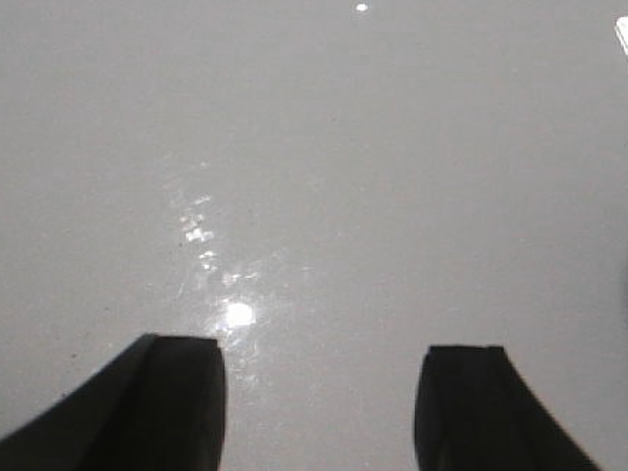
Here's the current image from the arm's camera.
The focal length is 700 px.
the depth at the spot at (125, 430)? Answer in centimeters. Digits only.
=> 9.2
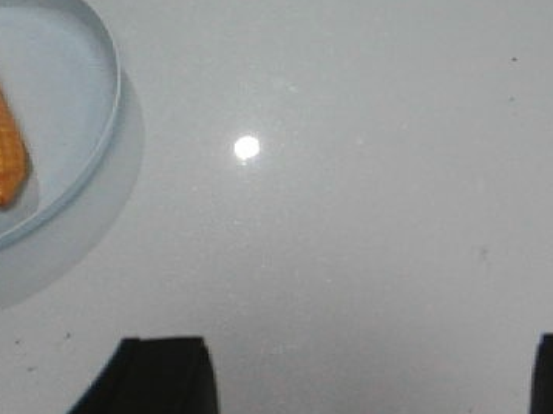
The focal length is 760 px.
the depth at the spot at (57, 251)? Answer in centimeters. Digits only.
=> 39.1
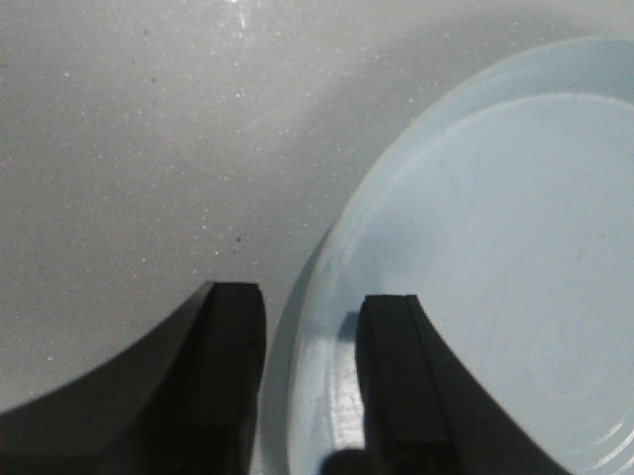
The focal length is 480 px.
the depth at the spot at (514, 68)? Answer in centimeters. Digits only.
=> 13.7
